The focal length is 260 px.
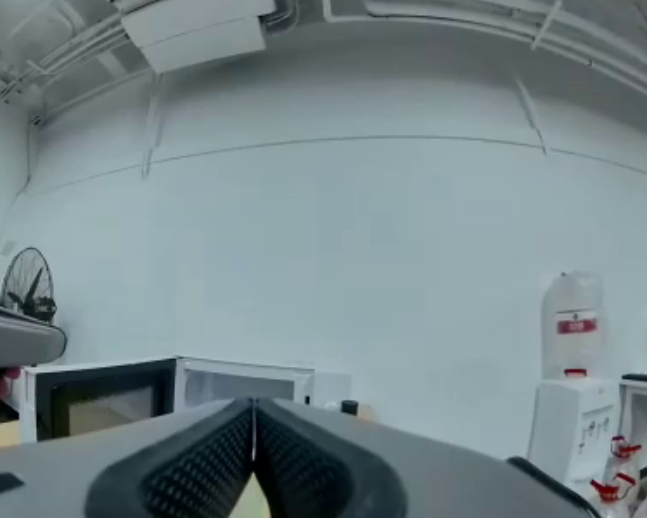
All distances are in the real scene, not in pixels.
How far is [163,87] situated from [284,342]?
2.113m

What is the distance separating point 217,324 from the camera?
3.921 feet

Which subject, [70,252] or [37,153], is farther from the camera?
[37,153]

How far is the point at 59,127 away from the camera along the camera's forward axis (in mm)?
1595

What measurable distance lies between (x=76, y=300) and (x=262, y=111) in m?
1.763

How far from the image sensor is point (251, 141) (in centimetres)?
146.3

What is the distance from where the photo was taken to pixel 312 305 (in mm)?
1222

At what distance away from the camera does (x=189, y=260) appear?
4.174 ft

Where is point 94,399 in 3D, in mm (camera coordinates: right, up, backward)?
(-379, -247, -303)

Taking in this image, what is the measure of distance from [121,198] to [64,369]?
1.571 meters

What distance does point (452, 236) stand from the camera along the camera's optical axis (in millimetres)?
1311

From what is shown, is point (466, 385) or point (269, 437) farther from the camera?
point (466, 385)

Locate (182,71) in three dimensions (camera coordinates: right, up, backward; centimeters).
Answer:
(-107.9, 158.1, -168.4)

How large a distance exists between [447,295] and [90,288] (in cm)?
204.5

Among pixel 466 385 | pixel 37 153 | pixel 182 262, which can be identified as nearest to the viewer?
pixel 466 385

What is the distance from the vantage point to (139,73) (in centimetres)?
152.4

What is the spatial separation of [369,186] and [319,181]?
0.265 m

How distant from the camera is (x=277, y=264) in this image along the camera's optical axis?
1.272 meters

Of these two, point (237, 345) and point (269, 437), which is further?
point (237, 345)

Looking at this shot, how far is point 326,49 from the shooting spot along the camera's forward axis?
5.565 ft

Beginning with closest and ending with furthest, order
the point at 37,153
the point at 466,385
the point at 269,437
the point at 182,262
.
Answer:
the point at 269,437 → the point at 466,385 → the point at 182,262 → the point at 37,153

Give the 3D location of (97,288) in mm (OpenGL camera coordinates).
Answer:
(-1386, -185, -1234)

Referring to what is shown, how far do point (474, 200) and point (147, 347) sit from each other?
6.341 feet
